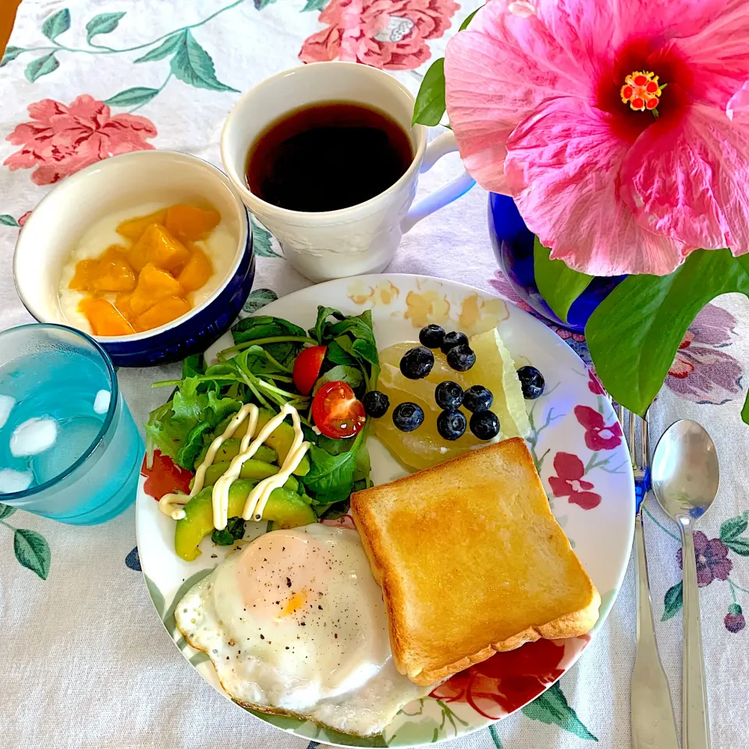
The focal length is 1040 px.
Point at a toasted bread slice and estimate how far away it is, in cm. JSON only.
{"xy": [470, 561], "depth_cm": 50.9}
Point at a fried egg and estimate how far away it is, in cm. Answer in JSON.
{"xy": [301, 630], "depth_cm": 50.3}
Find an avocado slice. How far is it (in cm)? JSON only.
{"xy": [238, 497], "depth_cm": 52.1}
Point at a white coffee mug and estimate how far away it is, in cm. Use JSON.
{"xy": [342, 225], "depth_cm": 51.0}
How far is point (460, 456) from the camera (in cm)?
53.9
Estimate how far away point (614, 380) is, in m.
0.426
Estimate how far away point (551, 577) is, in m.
0.497
